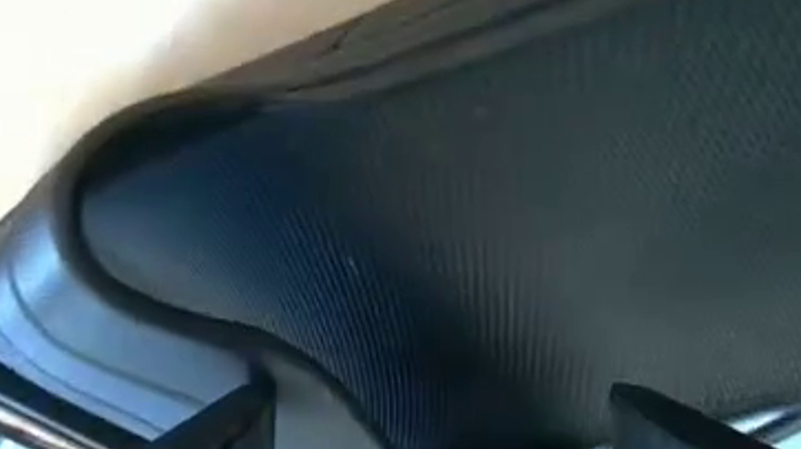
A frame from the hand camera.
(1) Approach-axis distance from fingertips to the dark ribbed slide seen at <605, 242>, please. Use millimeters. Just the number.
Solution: 10
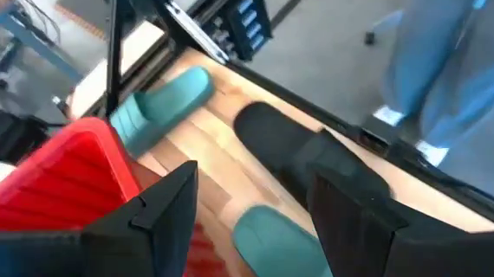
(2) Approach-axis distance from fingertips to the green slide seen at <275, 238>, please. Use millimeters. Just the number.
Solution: 206
